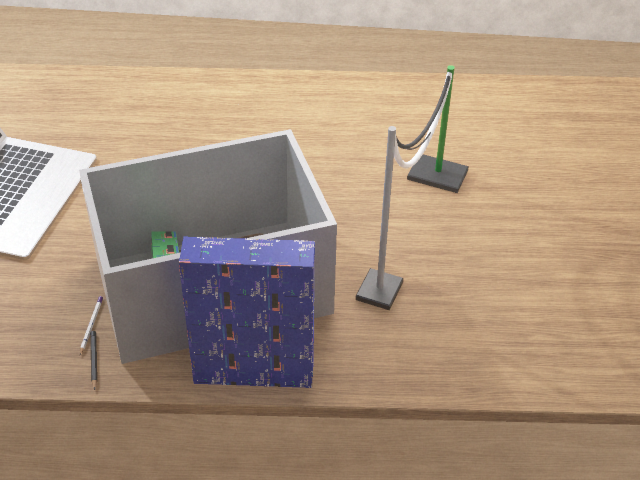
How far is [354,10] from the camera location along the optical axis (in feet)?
13.24

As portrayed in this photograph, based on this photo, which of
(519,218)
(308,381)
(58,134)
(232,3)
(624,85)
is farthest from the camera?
(232,3)

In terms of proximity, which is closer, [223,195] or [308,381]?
[308,381]

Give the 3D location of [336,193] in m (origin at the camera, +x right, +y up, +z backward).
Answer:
(0.033, 0.093, -2.027)

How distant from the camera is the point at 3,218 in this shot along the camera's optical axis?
1.94m

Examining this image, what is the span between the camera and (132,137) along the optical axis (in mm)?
2147

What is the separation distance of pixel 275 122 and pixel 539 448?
114.3 centimetres

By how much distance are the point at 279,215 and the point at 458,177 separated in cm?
38.1

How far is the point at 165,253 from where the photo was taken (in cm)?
174.4

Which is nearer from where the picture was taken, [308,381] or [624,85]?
[308,381]

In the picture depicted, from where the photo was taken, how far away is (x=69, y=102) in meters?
2.23

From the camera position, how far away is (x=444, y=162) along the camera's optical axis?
207.7cm

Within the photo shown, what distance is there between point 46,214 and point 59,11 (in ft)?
7.93

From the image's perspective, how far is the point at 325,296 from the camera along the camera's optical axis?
1757mm

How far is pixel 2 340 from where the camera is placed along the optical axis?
174.4 cm

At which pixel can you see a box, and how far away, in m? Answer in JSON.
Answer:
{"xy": [249, 310], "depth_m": 1.548}

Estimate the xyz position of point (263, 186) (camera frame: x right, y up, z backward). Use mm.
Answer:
(-105, 100, -1877)

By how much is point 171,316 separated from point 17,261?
392mm
